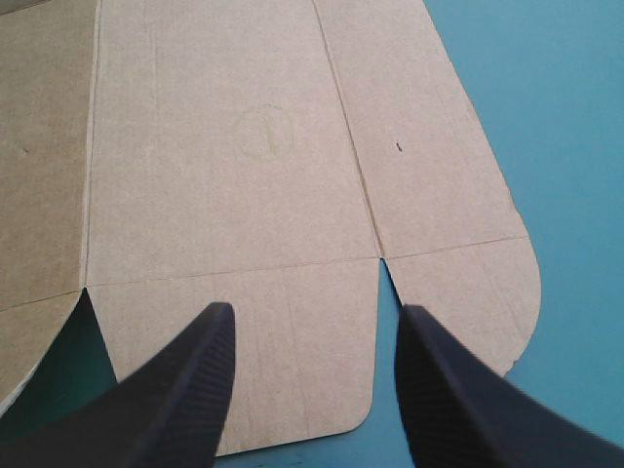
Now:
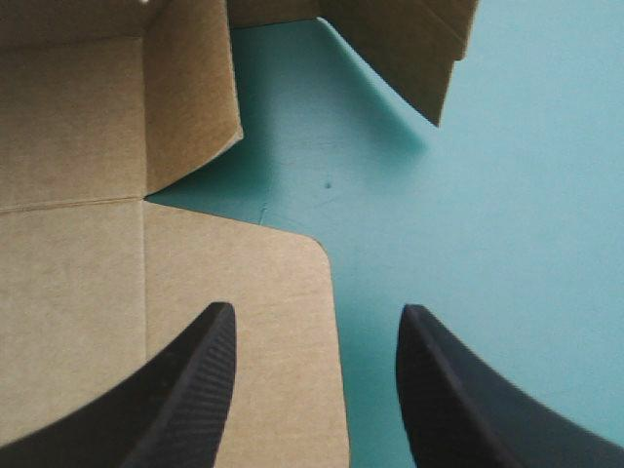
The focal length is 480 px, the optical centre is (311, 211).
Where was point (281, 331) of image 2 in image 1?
[280, 333]
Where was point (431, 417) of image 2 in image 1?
on the gripper
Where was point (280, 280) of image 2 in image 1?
[282, 292]
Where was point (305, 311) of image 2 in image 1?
[301, 318]
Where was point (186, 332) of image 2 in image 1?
on the gripper
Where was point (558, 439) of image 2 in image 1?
on the gripper
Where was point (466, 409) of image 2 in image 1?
on the gripper
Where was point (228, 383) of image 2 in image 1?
on the gripper
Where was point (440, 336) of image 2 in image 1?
on the gripper
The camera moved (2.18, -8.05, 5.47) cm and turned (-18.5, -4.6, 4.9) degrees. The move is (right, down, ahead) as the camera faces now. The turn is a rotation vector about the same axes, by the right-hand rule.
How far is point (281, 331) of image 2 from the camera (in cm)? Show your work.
In image 1: (280, 333)
Lens distortion: small
With the camera's turn undone = (280, 333) rotated by (18.5, 4.6, -4.9) degrees = (323, 176)
Parallax in y = 176 - 331 = -155 px
Pixels from centre = 176 - 211 = -35 px
Depth = (focal length · move down - pixels from centre · move ahead) / parallax = (480 · (-8.05) - (-35) · 5.47) / (-155) = (-3864 - (-191.45)) / (-155) = -3672.55 / (-155) = 23.7 cm
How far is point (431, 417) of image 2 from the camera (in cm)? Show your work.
In image 1: it moves with the camera, so can't triangulate
Estimated depth ≈ 9.3 cm
